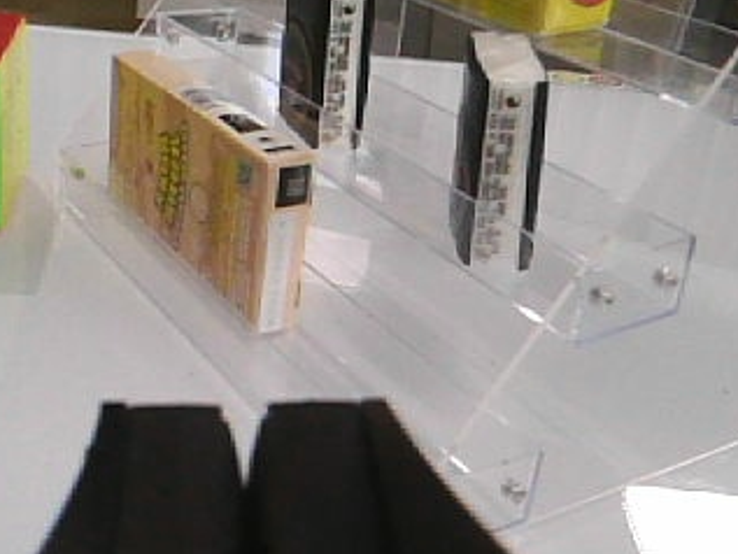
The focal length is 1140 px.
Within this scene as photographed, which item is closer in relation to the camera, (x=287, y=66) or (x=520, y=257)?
(x=520, y=257)

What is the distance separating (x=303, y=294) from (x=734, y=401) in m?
0.19

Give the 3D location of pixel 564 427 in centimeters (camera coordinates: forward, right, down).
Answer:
(48.6, 7.8, 6.0)

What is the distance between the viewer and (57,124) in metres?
0.70

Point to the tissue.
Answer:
(501,150)

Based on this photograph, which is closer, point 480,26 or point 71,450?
point 71,450

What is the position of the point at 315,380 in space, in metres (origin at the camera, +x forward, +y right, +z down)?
(0.488, -0.023, 0.043)

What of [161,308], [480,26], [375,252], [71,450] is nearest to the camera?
[71,450]

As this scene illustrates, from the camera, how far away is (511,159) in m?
0.41

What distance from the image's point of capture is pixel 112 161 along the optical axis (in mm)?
588

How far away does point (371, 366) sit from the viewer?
50.3 centimetres

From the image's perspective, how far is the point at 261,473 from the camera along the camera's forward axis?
0.10 metres

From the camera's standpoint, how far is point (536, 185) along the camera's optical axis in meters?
0.41

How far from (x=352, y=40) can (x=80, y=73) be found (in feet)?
1.16

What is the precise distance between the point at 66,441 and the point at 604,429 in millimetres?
216

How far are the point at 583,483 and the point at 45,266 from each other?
26.3 cm

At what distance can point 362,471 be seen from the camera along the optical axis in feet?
0.34

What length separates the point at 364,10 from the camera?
487mm
